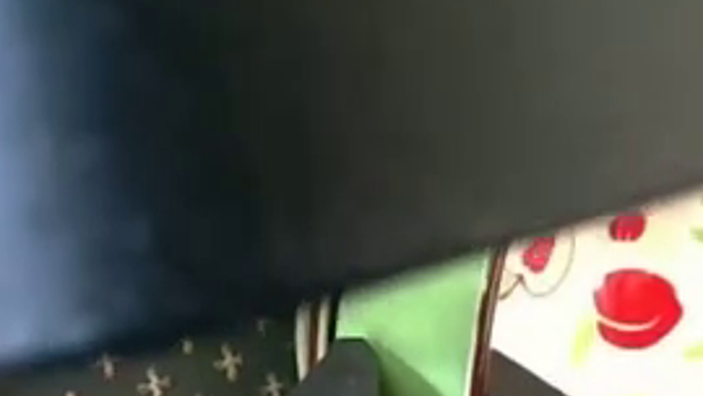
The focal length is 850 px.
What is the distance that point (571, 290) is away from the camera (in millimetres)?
144

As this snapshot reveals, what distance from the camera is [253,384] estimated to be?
178 mm

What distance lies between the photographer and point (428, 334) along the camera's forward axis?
0.310ft

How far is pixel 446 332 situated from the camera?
93 mm

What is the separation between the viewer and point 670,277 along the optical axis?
0.498 ft
